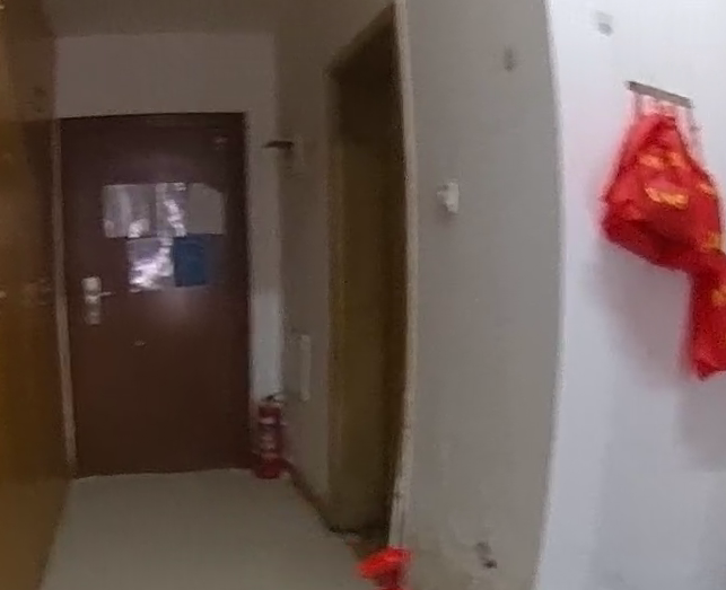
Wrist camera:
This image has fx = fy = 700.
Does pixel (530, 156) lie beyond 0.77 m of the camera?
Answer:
yes
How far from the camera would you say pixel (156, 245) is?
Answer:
Around 3.72 m.
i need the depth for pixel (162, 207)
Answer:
Its depth is about 3.73 m.
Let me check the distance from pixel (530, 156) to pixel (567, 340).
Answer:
roughly 0.42 m
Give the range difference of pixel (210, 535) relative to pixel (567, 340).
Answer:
Something like 1.36 m.
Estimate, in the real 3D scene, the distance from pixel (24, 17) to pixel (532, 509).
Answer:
roughly 2.50 m
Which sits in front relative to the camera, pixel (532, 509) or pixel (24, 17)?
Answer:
I'd say pixel (532, 509).
